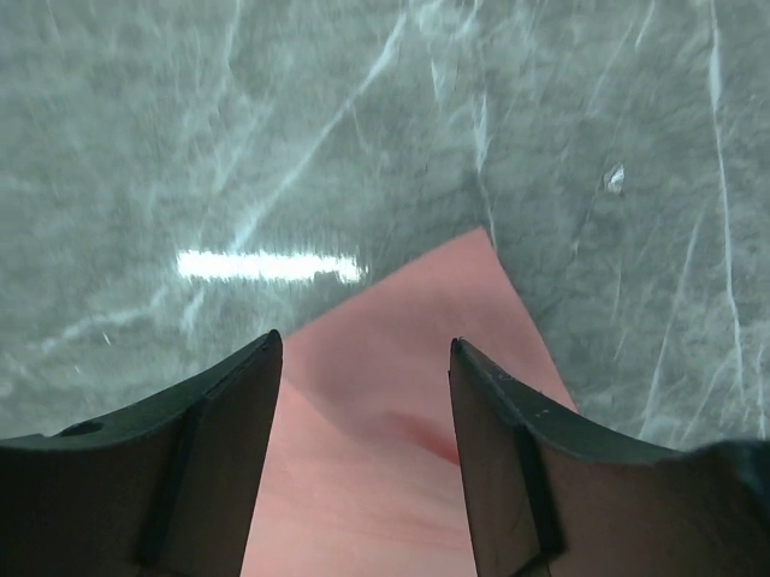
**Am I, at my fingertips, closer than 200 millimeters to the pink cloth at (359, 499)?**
Yes

